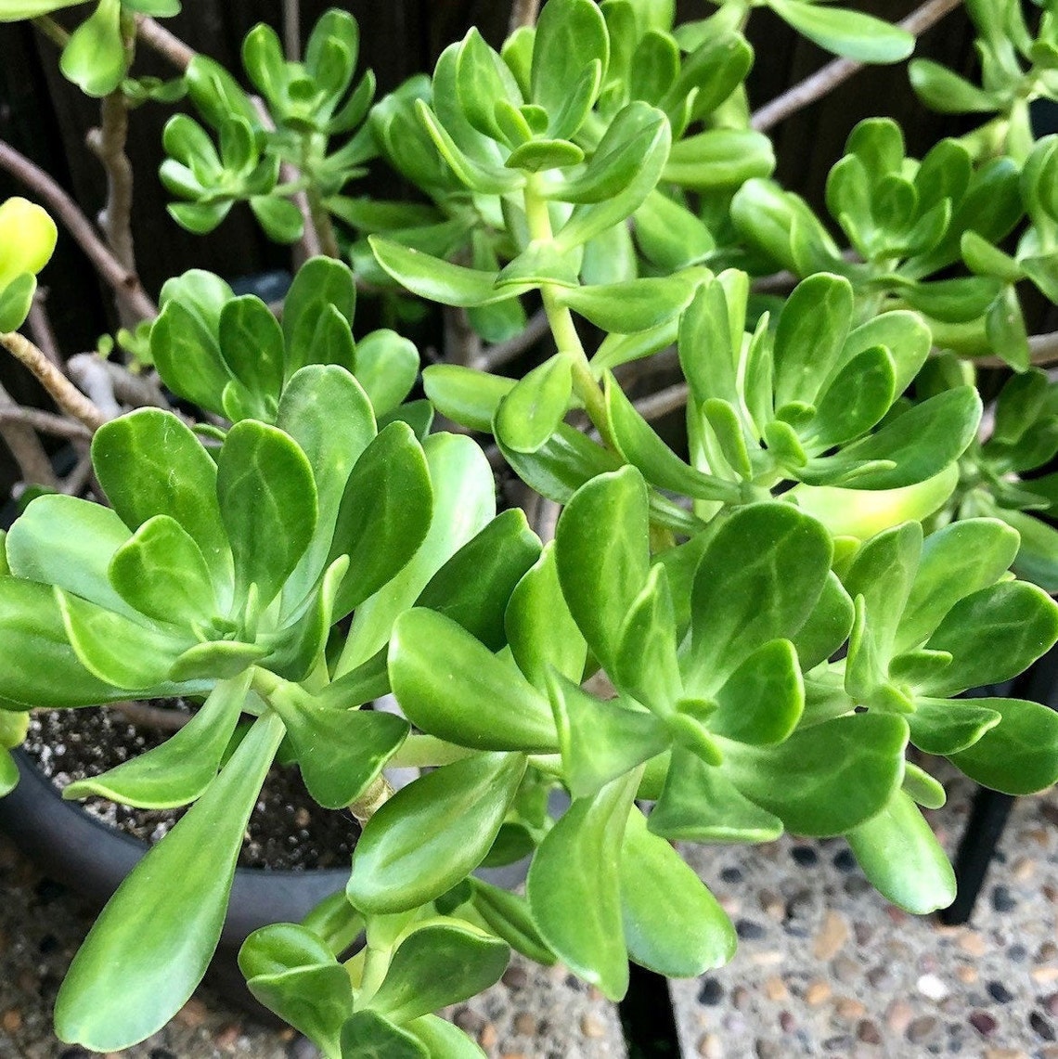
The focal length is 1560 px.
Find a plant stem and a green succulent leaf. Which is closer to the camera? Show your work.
Plant stem: at (565, 320), depth ≈ 42.6 cm
Green succulent leaf: at (166, 914), depth ≈ 35.5 cm
Depths: 35.5 < 42.6
Closer to the camera: green succulent leaf
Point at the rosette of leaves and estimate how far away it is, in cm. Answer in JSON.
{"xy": [916, 233], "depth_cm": 48.6}
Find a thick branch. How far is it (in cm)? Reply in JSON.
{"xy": [115, 188], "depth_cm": 55.8}
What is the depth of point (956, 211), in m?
0.484
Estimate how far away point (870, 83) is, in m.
0.705
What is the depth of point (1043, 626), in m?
0.354
